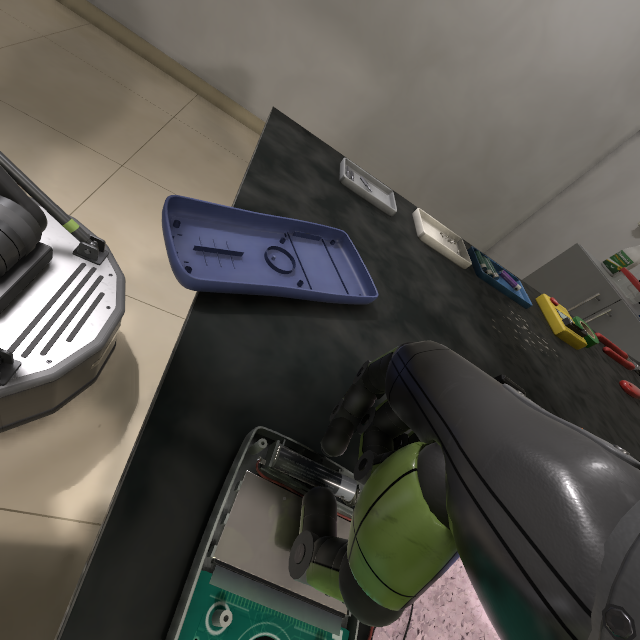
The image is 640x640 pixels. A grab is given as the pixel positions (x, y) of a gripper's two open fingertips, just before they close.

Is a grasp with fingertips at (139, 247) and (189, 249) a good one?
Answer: Yes

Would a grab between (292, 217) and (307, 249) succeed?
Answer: Yes

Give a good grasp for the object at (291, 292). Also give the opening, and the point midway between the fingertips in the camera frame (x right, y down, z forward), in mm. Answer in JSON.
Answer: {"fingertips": [[252, 206], [313, 253]], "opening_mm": 66, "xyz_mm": [-32, -78, 294]}

